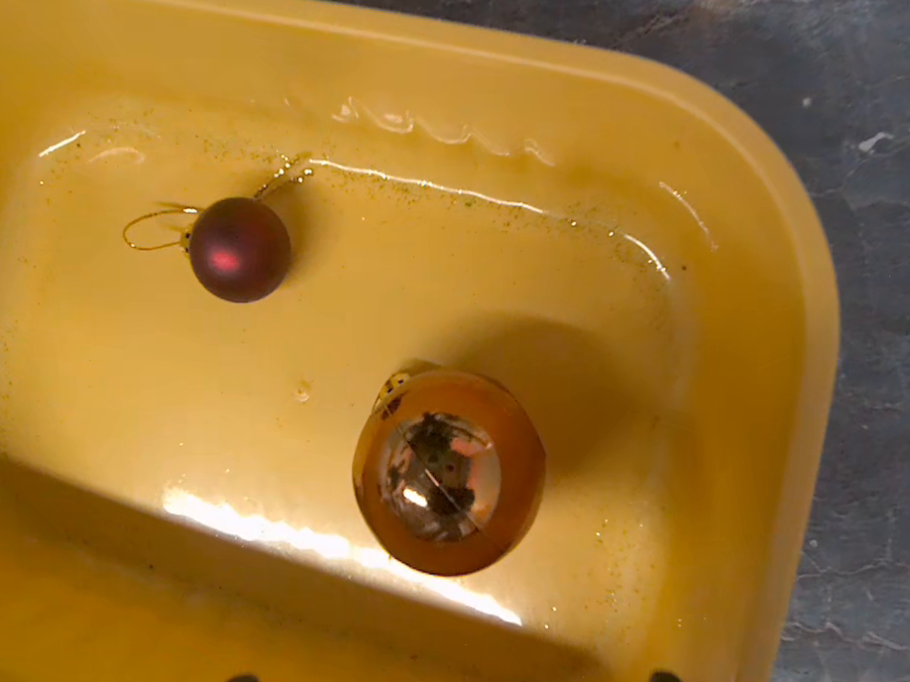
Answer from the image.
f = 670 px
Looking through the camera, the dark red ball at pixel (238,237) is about 0.18 m away.
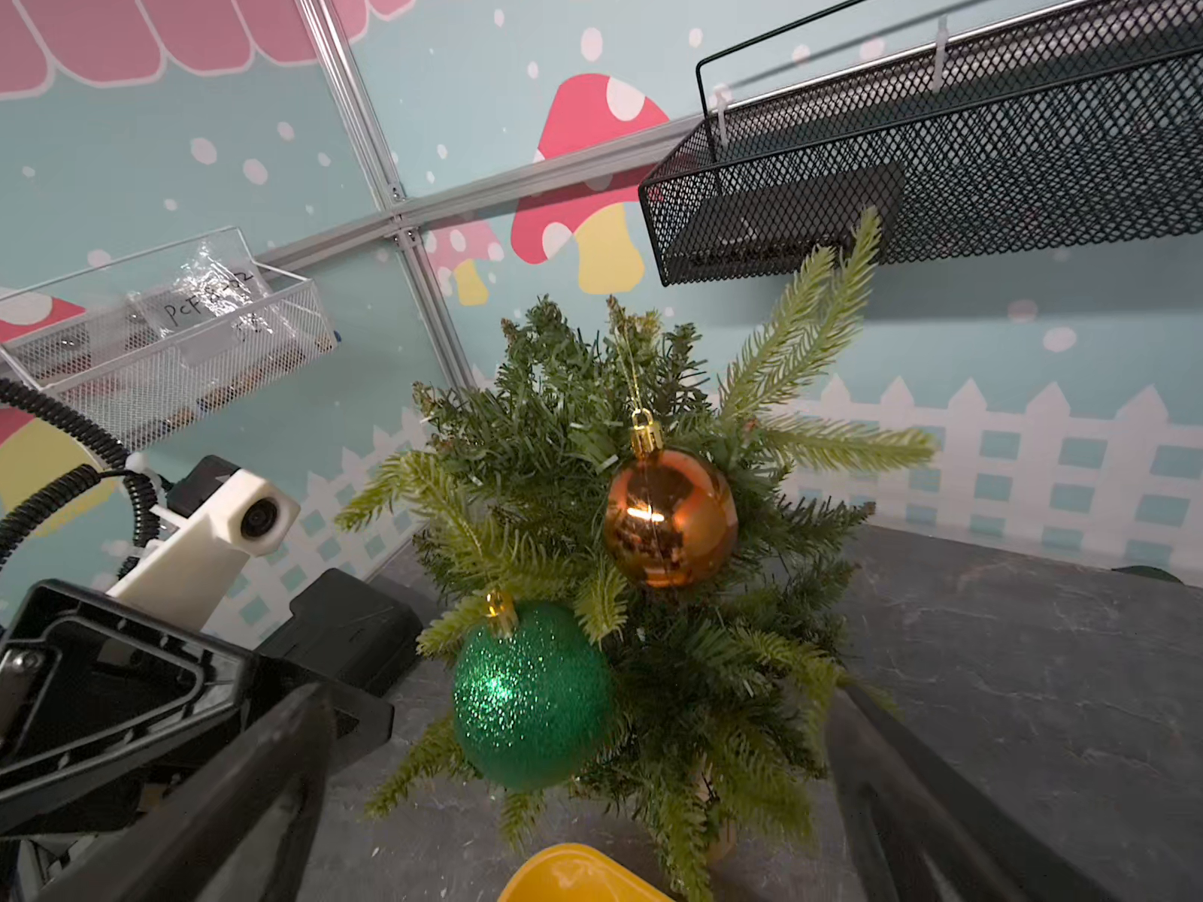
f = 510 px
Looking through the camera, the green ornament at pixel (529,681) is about 0.17 m away.
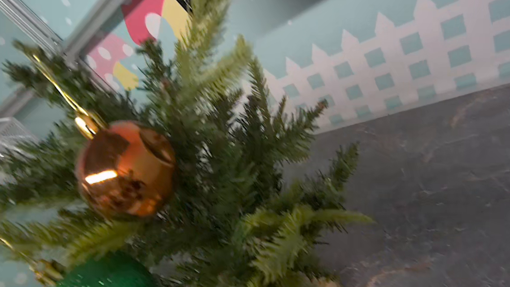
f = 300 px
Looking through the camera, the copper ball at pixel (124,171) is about 0.14 m away.
